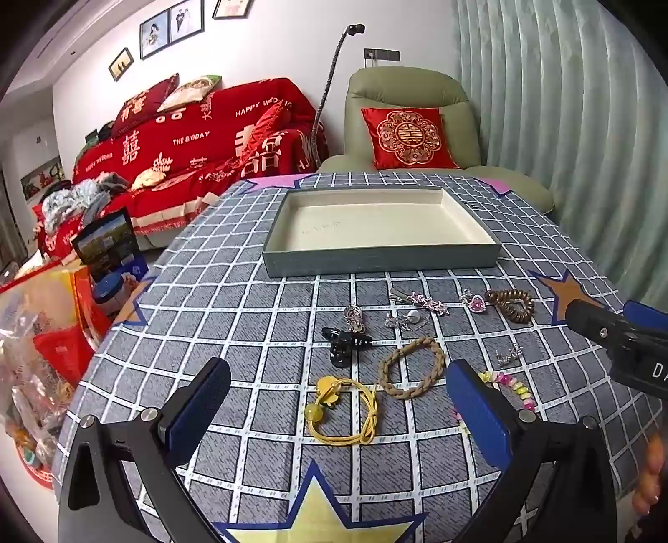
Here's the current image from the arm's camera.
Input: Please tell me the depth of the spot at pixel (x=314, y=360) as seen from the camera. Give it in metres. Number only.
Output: 0.206
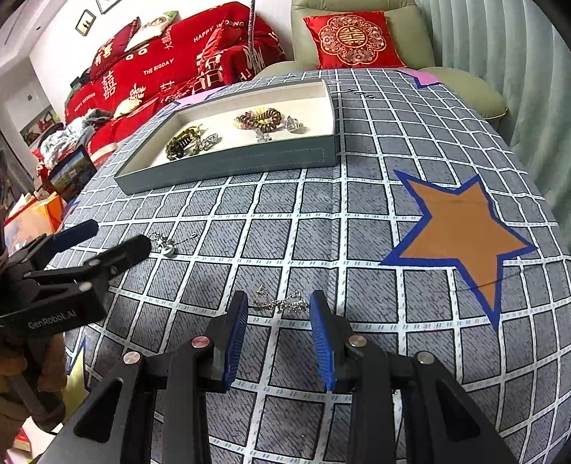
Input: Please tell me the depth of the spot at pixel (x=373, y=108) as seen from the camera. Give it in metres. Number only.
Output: 0.290
